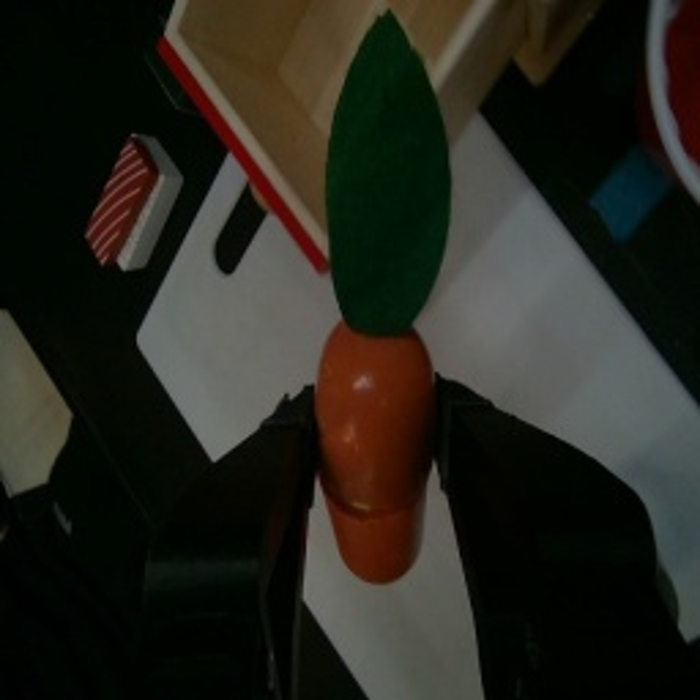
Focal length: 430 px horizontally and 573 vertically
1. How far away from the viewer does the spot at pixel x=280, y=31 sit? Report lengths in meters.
0.255 m, roughly.
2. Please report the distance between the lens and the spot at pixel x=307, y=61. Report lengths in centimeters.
Looks like 26.6 cm.
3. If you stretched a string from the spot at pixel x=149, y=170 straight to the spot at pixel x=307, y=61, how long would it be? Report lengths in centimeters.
About 12.5 cm.
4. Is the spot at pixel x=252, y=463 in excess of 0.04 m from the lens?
Yes.
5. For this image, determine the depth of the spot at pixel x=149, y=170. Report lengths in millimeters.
About 298 mm from the camera.
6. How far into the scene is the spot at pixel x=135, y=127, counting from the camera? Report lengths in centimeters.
Estimated at 33.6 cm.
